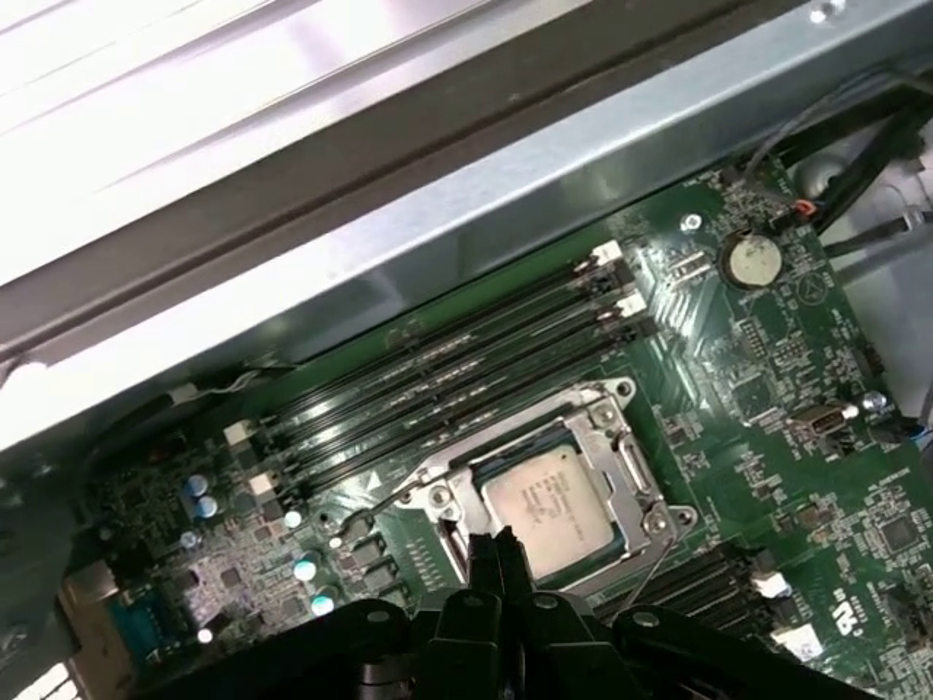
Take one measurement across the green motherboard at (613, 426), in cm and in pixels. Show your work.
True size ≈ 26.7 cm
Opposite edges: (200, 414), (910, 436)
Apparent size = √((910 − 200)² + (436 − 414)²) = 710 px
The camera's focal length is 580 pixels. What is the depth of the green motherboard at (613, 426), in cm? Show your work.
Distance from the camera = focal length × true size ÷ apparent size = 580 × 26.7 ÷ 710 = 21.8 cm
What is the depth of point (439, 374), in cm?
22.1
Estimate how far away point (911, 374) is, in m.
0.240
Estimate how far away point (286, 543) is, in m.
0.223
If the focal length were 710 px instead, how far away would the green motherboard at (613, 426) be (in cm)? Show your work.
Distance from the camera = focal length × true size ÷ apparent size = 710 × 26.7 ÷ 710 = 26.7 cm
